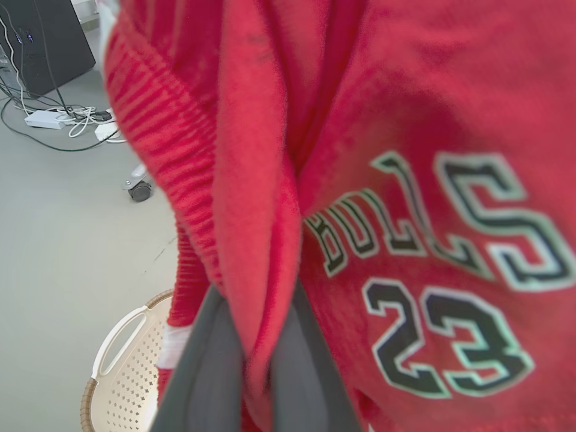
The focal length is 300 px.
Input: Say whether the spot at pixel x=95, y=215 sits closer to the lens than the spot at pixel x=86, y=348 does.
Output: no
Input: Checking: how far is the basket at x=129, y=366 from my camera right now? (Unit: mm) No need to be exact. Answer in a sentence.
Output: From the lens, the basket at x=129, y=366 is about 428 mm away.
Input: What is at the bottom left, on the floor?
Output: A pale basket with holes.
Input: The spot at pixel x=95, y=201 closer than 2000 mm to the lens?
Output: yes
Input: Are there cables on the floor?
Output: Yes, at the upper left.
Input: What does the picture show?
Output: A gripper holds a red Bulls 23 garment above a grey floor, with a pale basket below and tangled cables in the background.
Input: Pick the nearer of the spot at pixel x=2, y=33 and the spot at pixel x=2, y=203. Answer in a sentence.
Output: Out of the spot at pixel x=2, y=33 and the spot at pixel x=2, y=203, closest to the camera is the spot at pixel x=2, y=203.
